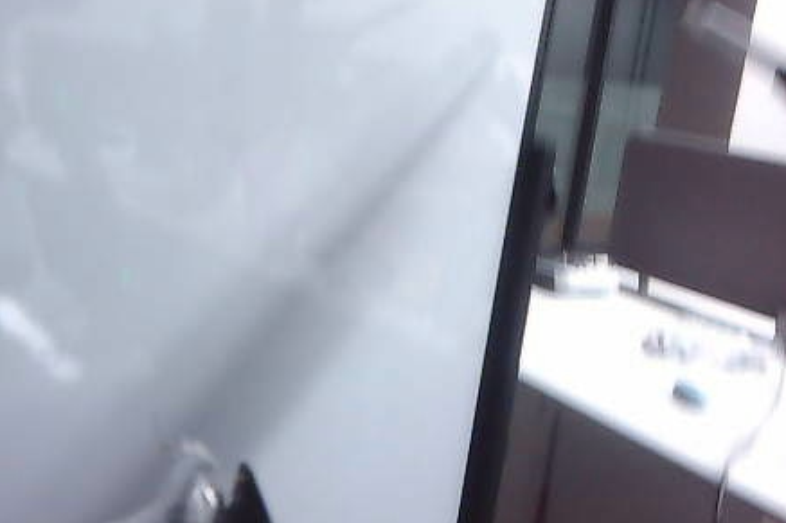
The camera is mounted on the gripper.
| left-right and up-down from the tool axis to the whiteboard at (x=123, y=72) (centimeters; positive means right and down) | -9.4, 9.7 |
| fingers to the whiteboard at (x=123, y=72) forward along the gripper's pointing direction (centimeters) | 36.5 |
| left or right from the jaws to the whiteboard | left |
